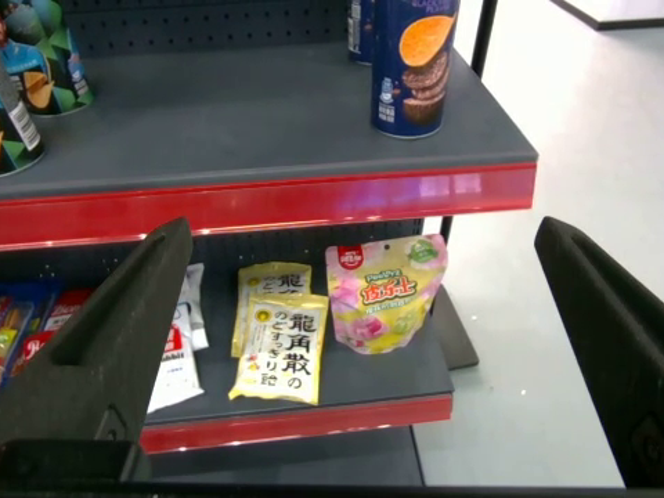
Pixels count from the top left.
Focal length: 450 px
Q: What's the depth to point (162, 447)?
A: 0.66 metres
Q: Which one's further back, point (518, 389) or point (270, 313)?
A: point (518, 389)
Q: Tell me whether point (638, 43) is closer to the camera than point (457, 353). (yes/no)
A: no
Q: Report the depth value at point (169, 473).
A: 0.96 metres
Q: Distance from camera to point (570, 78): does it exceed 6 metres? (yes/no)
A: no
